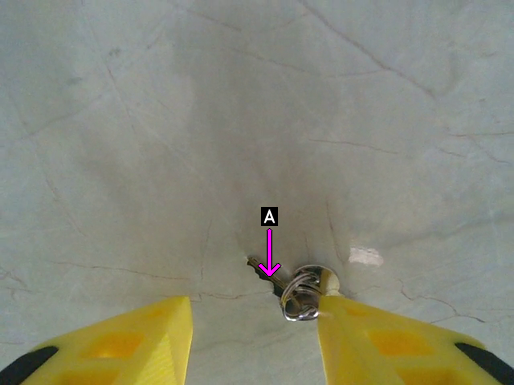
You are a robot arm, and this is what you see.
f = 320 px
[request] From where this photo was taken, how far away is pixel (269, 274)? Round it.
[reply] roughly 4 inches
